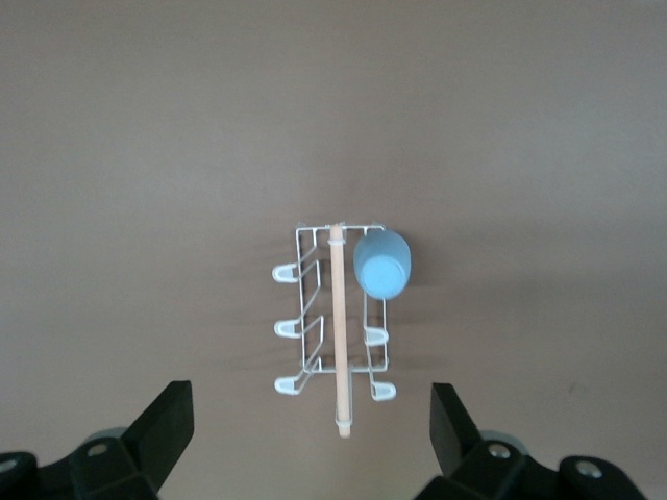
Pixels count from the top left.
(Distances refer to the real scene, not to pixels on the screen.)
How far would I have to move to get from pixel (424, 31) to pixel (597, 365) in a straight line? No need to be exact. 0.57 m
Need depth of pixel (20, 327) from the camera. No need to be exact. 0.66 m
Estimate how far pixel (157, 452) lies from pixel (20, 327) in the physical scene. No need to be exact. 0.71 m
